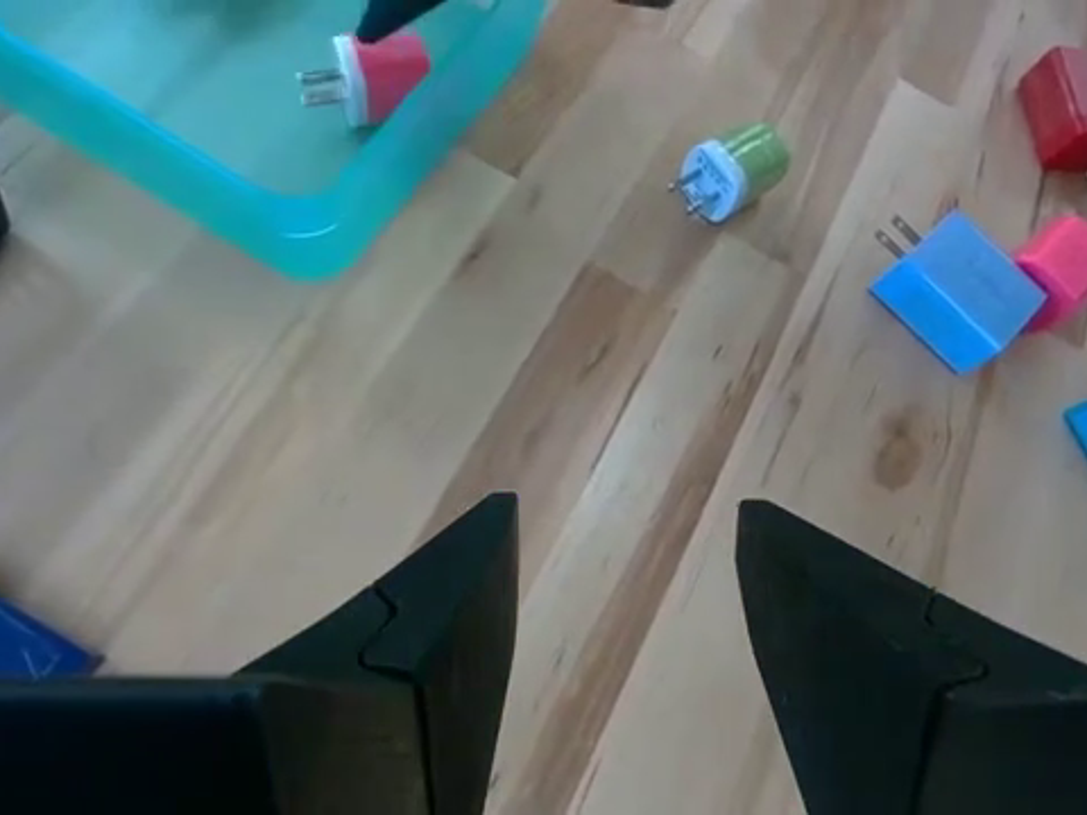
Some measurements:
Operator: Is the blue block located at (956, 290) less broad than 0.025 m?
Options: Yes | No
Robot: No
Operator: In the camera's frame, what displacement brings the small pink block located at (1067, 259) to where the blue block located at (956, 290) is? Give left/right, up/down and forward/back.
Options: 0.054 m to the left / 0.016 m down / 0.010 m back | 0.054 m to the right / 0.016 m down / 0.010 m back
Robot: 0.054 m to the left / 0.016 m down / 0.010 m back
